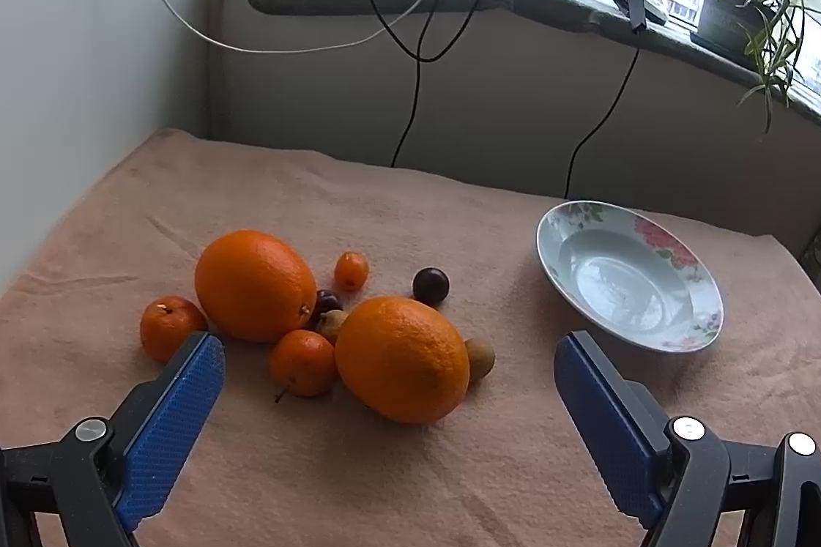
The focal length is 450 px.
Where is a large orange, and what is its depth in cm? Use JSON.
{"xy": [399, 354], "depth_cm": 19.6}
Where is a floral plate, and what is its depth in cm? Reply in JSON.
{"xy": [627, 274], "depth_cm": 35.6}
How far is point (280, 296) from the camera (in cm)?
23.5
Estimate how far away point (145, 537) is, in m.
0.143
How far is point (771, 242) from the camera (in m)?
0.465
